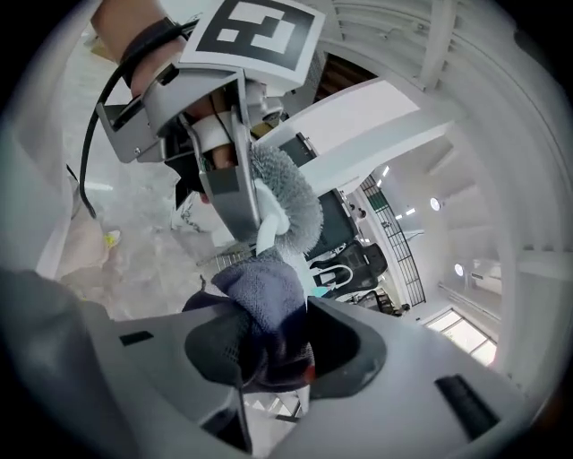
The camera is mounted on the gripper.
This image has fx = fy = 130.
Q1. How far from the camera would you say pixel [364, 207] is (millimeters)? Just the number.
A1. 5053

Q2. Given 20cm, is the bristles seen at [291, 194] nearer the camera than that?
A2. Yes

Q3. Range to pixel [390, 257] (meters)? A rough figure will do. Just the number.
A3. 4.97

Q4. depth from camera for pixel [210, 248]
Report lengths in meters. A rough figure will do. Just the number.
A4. 1.29

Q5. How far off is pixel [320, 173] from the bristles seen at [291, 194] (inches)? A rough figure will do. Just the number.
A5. 37

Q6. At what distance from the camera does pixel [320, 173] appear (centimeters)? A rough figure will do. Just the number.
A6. 94

